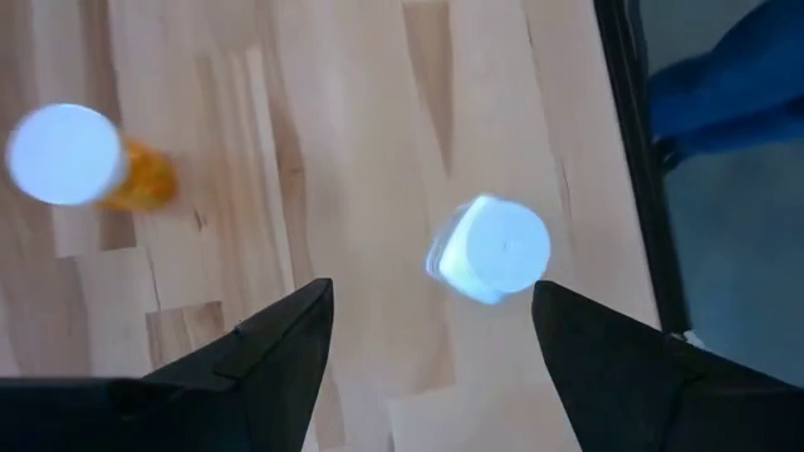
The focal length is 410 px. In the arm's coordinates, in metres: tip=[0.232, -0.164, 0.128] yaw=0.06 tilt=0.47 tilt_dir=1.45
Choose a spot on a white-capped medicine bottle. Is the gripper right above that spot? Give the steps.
White-capped medicine bottle: at (494, 249)
Spot straight below the gripper: (401, 285)
Gap right in the picture ≈ 0.033 m
Gap up in the picture ≈ 0.017 m
Picture right, in the arm's axes = (cos(yaw), sin(yaw)) = (cos(0.06), sin(0.06)) = (0.998, 0.060)
Picture up, in the arm's axes = (-sin(yaw), cos(yaw)) = (-0.060, 0.998)
Move = gap right × picture right + gap up × picture up = 0.033 × (0.998, 0.060) + 0.017 × (-0.060, 0.998) = (0.032, 0.019) m
New position = tip + move = (0.232, -0.164) + (0.032, 0.019) = (0.264, -0.145) m
Length of the move = √(0.032² + 0.019²) = 0.037 m
Lined up (within 0.02 m)? 0.037 ≥ 0.02, so no
